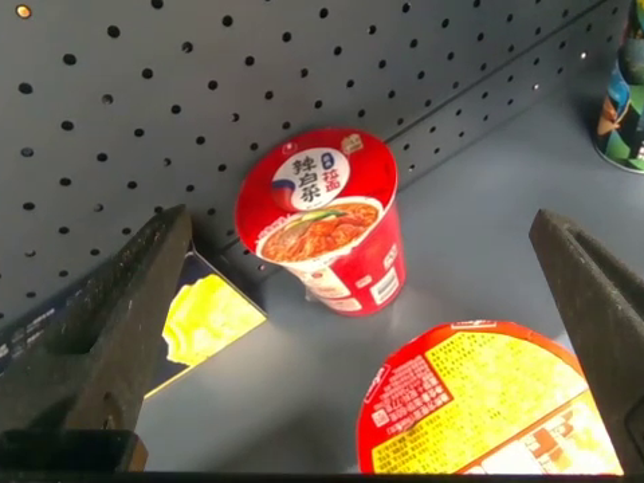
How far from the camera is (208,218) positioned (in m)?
0.31

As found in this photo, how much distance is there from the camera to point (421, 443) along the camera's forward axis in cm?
16.3

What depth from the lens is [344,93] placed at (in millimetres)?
292

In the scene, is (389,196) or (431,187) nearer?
(389,196)

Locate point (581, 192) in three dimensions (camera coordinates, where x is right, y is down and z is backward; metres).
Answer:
(0.188, -0.036, -0.321)

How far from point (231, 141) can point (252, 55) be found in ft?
0.18

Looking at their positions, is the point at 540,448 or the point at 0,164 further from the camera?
the point at 0,164

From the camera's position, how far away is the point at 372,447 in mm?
168

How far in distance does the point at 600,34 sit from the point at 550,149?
0.11m

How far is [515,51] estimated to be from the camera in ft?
1.09

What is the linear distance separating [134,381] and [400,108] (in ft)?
0.92

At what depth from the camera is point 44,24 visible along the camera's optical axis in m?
0.20

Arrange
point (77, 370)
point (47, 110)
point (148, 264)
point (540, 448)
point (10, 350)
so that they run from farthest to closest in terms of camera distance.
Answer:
point (10, 350), point (47, 110), point (540, 448), point (148, 264), point (77, 370)

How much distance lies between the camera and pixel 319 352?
0.32m

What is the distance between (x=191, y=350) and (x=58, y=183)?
14.9 centimetres

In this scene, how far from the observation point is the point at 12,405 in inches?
2.60

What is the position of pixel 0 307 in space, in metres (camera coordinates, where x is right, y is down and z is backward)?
(-0.202, 0.042, -0.280)

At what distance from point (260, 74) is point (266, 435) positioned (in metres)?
0.23

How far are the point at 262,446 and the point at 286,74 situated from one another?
0.24m

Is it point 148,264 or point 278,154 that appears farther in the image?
point 278,154

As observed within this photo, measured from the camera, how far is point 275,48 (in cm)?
25.4

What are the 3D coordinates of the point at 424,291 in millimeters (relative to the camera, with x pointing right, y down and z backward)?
(73, 36, -317)

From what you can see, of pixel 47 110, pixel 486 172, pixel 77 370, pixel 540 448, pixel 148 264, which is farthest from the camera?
pixel 486 172
